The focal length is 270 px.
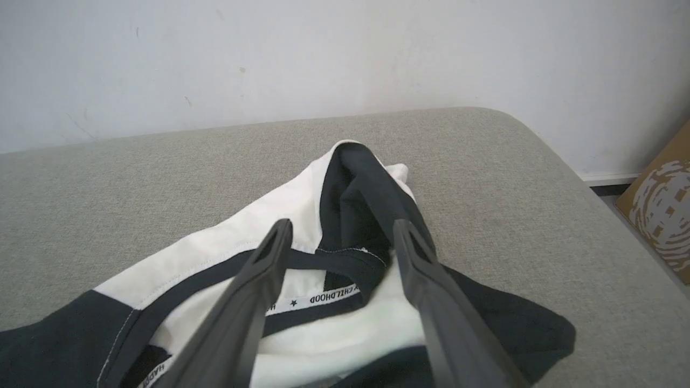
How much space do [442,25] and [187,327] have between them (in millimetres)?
521

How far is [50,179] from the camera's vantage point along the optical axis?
327mm

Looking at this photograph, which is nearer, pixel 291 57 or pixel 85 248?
pixel 85 248

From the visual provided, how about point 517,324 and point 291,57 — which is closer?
point 517,324

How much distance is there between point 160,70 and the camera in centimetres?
46.9

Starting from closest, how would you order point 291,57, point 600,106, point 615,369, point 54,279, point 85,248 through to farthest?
1. point 615,369
2. point 54,279
3. point 85,248
4. point 291,57
5. point 600,106

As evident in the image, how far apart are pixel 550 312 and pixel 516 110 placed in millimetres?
513

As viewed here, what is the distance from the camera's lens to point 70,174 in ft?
1.084

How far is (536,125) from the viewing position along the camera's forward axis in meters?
0.585

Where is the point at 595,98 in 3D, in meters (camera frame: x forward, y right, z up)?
(0.544, 0.540, 0.199)

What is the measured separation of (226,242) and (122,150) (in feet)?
1.022

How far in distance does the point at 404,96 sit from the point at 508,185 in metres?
0.306

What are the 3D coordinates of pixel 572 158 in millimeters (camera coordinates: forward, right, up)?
(663, 587, 87)

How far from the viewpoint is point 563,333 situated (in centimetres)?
16.1

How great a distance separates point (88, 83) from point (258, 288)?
64.7 centimetres

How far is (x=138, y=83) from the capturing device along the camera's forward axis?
48.3 centimetres

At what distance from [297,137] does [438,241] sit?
0.233 m

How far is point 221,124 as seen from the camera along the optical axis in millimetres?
549

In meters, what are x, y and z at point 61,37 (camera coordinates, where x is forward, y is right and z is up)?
(0.420, -0.476, 0.262)

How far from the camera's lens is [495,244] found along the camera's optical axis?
227 mm

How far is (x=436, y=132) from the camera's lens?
365 mm

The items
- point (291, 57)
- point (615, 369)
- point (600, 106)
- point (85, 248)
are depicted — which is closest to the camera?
point (615, 369)

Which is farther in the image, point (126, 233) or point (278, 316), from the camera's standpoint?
point (126, 233)
